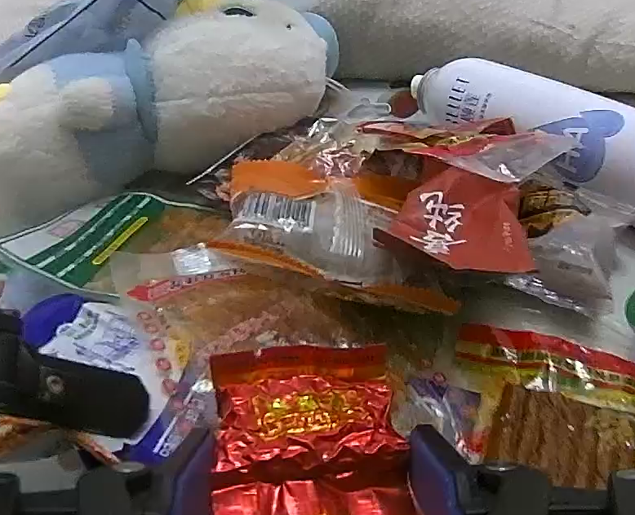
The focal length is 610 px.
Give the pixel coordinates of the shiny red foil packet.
(308, 437)
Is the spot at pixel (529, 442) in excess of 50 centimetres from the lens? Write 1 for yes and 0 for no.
0
